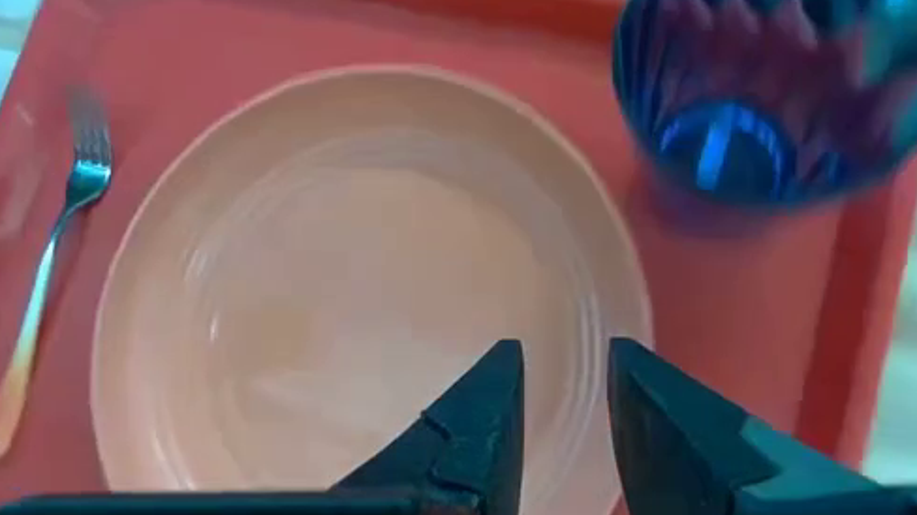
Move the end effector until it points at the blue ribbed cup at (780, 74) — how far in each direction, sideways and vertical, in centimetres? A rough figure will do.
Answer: 9 right, 4 up
